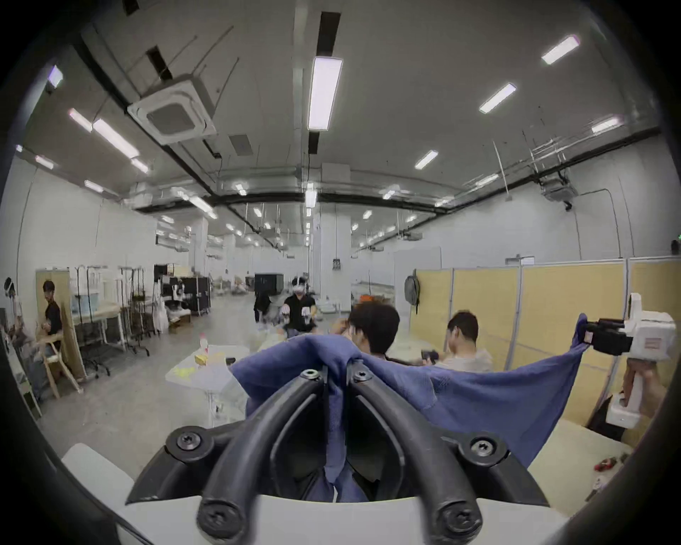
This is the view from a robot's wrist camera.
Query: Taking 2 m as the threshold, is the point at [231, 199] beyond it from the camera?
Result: yes
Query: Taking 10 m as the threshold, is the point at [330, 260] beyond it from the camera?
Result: no
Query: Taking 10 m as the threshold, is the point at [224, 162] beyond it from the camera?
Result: no
